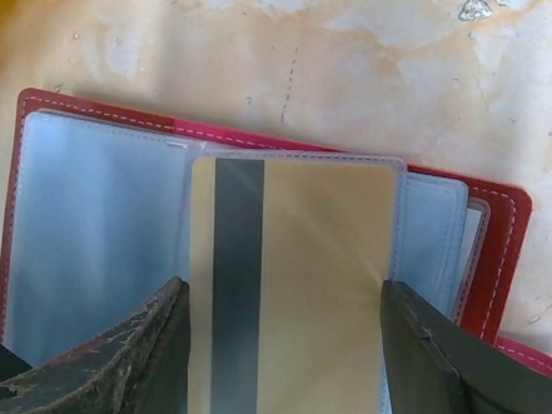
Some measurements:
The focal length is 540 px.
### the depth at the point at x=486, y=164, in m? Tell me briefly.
In this image, the depth of the point at x=486, y=164 is roughly 0.141m.

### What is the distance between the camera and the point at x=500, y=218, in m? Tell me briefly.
The point at x=500, y=218 lies at roughly 0.140m from the camera.

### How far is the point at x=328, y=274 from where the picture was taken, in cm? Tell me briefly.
In this image, the depth of the point at x=328, y=274 is roughly 14.6cm.

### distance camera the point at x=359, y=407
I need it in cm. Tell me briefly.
In camera coordinates, the point at x=359, y=407 has a depth of 15.3cm.

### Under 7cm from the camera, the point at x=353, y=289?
Nope

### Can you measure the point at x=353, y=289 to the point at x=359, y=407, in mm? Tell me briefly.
The Euclidean distance from the point at x=353, y=289 to the point at x=359, y=407 measures 36mm.

